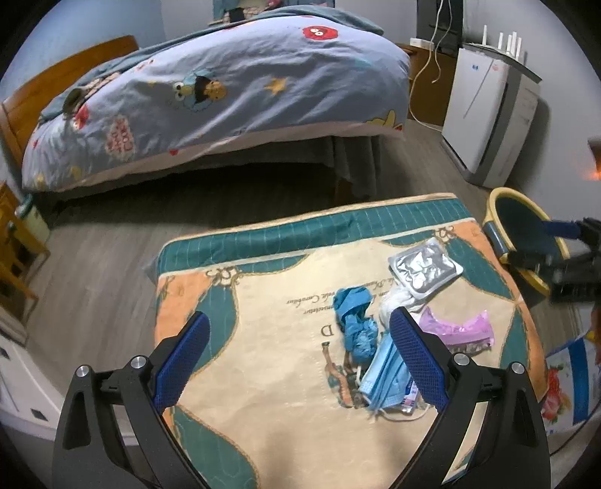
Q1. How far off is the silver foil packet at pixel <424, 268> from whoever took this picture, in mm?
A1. The silver foil packet at pixel <424, 268> sits about 260 mm away.

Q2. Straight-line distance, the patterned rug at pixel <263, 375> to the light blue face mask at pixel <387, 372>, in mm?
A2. Estimated: 122 mm.

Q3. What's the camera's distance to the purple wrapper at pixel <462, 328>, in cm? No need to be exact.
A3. The depth is 21 cm.

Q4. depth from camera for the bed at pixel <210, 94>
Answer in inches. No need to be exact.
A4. 17 in, roughly.

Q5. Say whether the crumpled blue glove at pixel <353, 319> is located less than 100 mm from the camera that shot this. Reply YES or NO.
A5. NO.

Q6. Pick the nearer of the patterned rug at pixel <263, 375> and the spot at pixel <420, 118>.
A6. The patterned rug at pixel <263, 375> is in front.

